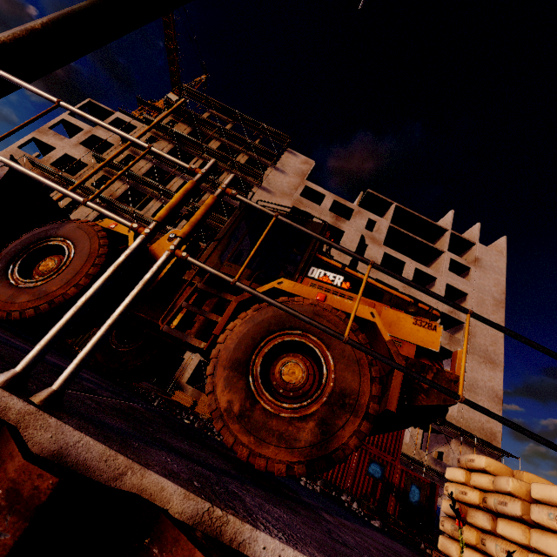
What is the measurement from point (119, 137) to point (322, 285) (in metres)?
37.5

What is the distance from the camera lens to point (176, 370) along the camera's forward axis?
2259 cm

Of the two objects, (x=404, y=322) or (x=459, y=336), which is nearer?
(x=404, y=322)

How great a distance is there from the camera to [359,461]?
15109 millimetres

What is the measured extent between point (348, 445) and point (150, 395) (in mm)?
6632

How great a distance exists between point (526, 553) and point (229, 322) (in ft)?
12.8

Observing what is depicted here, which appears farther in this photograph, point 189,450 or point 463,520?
point 463,520

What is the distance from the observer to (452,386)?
3314 mm

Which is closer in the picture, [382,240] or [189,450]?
[189,450]

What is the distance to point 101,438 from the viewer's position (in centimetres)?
99

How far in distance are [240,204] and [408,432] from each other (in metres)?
26.7

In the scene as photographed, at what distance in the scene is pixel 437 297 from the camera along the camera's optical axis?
1.58m

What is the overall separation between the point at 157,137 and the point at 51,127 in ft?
36.5

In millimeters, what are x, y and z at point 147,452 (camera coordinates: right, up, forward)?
(-537, -712, 1143)

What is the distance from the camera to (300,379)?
10.1 feet

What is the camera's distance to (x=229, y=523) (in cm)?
89

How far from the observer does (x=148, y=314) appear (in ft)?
15.8

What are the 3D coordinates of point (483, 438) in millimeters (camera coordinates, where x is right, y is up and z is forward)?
(18479, -14399, 25109)

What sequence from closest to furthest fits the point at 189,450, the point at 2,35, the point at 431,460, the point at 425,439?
the point at 189,450, the point at 2,35, the point at 431,460, the point at 425,439

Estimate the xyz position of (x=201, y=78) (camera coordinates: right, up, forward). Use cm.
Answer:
(-1661, 4308, 6006)

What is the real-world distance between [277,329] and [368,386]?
3.80 ft

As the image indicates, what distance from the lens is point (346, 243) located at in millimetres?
32094

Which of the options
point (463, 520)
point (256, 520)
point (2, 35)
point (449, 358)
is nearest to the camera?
point (256, 520)
